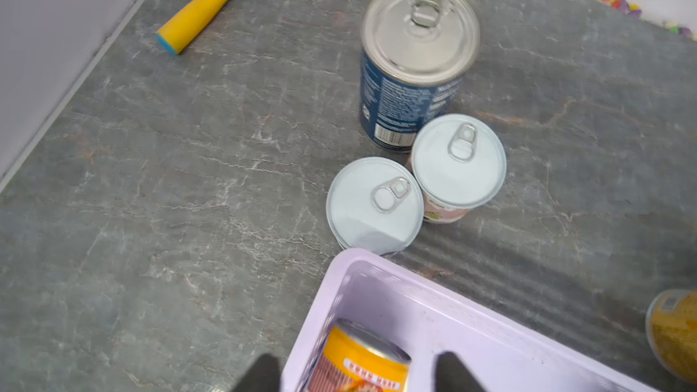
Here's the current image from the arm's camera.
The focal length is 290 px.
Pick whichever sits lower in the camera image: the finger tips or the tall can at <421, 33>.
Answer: the finger tips
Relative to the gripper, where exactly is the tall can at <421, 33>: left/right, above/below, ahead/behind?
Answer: right: 48 millimeters, then up: 98 millimeters, then forward: 168 millimeters
